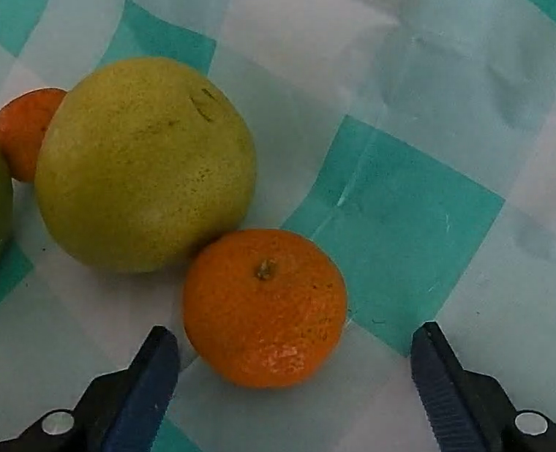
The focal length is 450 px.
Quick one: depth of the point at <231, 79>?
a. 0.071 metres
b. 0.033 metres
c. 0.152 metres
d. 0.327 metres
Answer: c
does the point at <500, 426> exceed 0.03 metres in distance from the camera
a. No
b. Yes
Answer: b
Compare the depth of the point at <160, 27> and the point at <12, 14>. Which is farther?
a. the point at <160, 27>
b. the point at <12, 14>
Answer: b
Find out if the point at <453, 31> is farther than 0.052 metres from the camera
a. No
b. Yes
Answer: b
